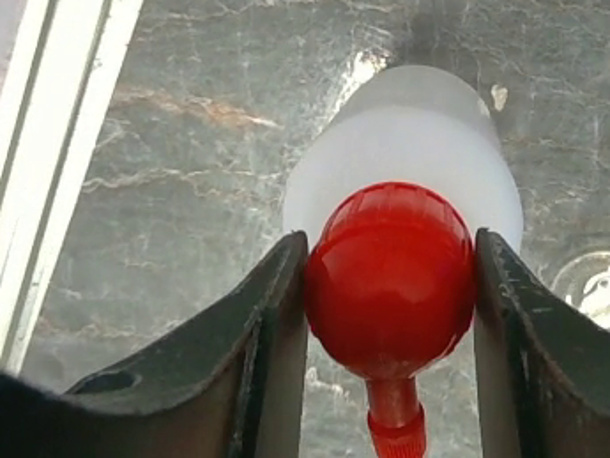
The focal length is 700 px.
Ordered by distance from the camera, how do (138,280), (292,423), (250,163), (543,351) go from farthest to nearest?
1. (138,280)
2. (250,163)
3. (292,423)
4. (543,351)

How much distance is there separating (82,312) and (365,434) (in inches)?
5.50

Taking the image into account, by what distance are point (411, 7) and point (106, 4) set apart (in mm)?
126

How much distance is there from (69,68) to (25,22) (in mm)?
28

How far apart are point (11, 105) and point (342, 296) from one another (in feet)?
0.806

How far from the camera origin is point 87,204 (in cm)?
31.8

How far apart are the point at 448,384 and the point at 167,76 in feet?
0.590

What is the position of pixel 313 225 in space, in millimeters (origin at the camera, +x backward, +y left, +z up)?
(-162, -2, 1)

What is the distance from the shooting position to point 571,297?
0.287m

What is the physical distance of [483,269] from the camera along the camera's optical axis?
4.83 inches

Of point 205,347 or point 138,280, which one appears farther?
point 138,280

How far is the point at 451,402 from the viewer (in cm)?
31.2

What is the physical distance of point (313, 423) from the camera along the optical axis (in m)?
0.328

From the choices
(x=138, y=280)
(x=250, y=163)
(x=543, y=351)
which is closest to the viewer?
(x=543, y=351)

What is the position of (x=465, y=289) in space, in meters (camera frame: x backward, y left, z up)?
(-0.128, -0.030, -0.011)

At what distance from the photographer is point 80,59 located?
11.90 inches

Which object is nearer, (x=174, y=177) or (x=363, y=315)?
(x=363, y=315)

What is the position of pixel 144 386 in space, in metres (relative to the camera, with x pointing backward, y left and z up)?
(-0.078, 0.017, -0.016)

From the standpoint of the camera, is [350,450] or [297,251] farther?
[350,450]

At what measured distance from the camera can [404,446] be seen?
0.136 meters

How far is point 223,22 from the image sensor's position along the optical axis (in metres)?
0.283

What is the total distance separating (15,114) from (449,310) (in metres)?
0.256

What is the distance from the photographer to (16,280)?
13.30 inches
